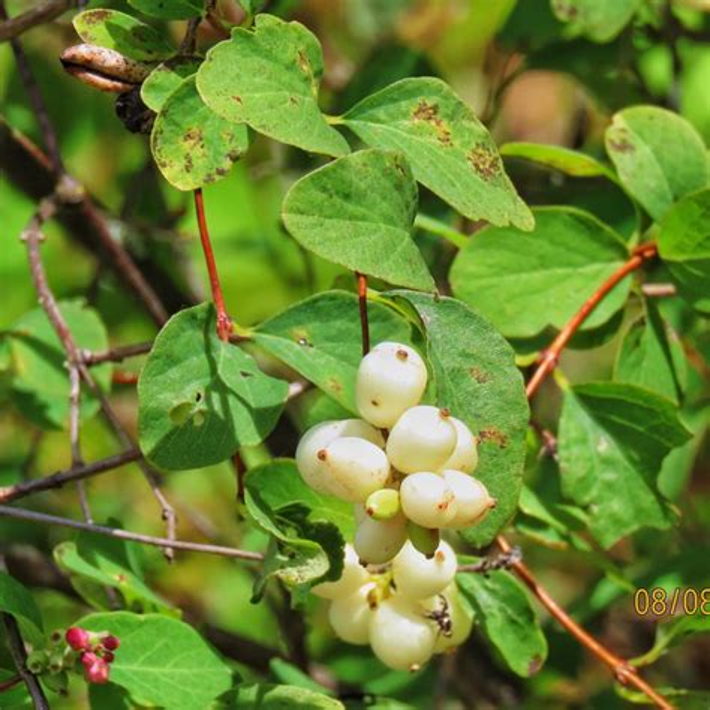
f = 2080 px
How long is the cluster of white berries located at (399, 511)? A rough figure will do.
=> 5cm
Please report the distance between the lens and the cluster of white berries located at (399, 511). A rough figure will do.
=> 29cm
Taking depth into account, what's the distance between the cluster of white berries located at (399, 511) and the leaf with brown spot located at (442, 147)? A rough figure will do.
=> 5cm
